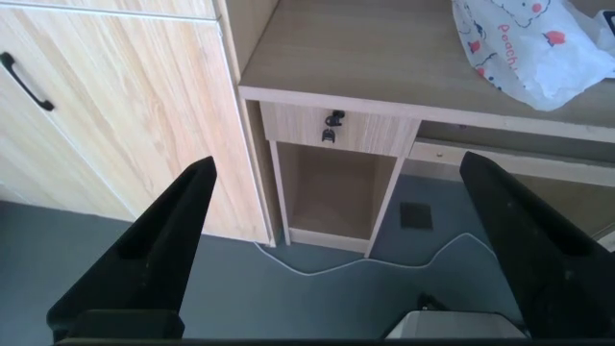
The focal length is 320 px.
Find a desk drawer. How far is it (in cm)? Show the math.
Position in the image: (372, 134)
Edge pixels: (263, 121), (412, 138)
Size in the image = √((412 - 263)² + (138 - 121)²) = 150 px
True size ≈ 29.4 cm
Depth = focal length × true size / size in the image = 320 × 29.4 / 150 = 62.7 cm
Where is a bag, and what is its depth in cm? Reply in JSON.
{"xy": [532, 52], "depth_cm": 47.7}
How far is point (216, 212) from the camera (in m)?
0.935
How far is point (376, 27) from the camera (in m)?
0.708
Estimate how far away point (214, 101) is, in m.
0.585
